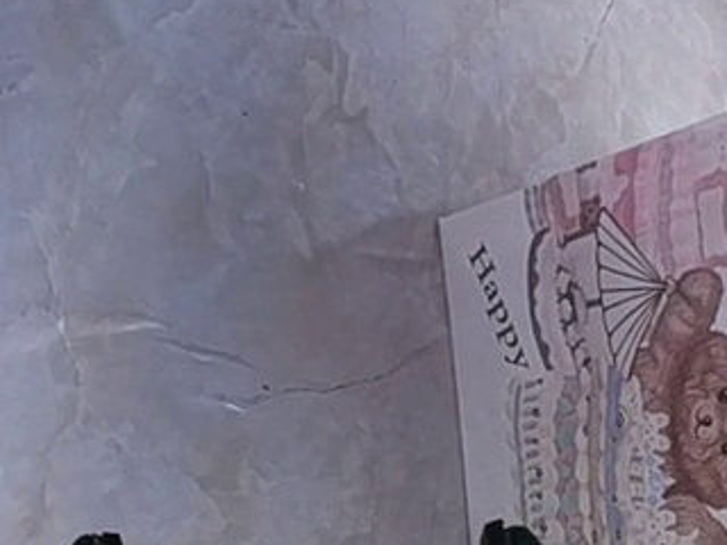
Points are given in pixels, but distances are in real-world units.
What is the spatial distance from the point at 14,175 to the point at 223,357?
84 mm

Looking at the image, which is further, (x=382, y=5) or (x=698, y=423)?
(x=382, y=5)

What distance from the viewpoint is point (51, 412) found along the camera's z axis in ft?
0.709

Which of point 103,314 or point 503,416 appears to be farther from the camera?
point 503,416

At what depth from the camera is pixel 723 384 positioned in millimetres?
195

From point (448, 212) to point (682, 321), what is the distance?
0.368 feet

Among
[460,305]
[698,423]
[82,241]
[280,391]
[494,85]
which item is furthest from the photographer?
[494,85]

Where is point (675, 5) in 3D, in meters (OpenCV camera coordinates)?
(0.171, -0.139, 0.395)

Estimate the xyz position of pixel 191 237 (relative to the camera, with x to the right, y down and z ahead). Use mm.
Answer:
(-53, -11, 245)

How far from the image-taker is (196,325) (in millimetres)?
242

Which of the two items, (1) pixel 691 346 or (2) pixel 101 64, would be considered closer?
(1) pixel 691 346

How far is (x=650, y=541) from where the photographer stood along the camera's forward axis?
0.214m

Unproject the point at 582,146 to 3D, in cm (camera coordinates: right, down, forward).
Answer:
(9.6, -5.3, 33.7)

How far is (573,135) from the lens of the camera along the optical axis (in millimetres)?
336

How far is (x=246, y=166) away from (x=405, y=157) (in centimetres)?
6.2

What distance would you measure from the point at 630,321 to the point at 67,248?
0.164m

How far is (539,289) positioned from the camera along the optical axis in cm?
25.0

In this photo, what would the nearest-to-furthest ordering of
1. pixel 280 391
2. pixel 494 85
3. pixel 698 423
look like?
pixel 698 423
pixel 280 391
pixel 494 85

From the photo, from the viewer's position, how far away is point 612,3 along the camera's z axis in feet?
1.201

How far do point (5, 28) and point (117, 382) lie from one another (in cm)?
11.4

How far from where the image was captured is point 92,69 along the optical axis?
23.5 centimetres

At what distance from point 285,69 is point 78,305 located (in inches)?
4.26

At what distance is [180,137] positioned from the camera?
24.8 cm
